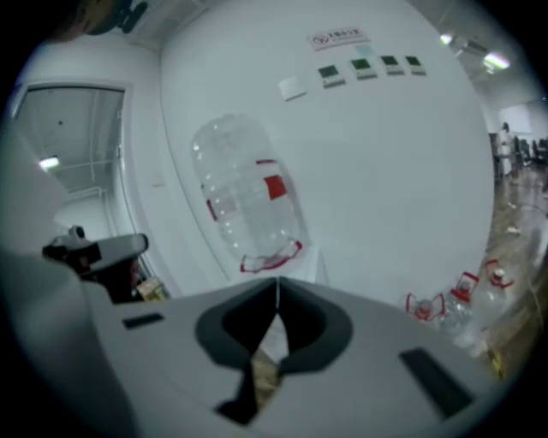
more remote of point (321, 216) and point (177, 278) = Point (177, 278)
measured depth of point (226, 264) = 70.8 cm
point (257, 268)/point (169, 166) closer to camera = Point (257, 268)
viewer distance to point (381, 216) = 39.3 cm
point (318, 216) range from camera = 47.6 cm
